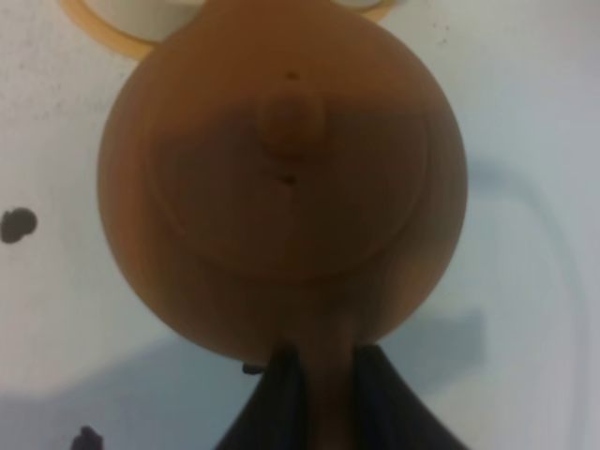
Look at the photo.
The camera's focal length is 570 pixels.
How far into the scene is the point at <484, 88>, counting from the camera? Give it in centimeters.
25.2 cm
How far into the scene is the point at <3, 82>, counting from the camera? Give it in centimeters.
17.2 cm
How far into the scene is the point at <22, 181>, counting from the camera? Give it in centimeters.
17.3 cm
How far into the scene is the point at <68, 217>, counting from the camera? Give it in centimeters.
17.9 cm
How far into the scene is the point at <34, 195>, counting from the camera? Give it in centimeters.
17.5 cm
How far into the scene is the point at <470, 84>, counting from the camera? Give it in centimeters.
24.8 cm
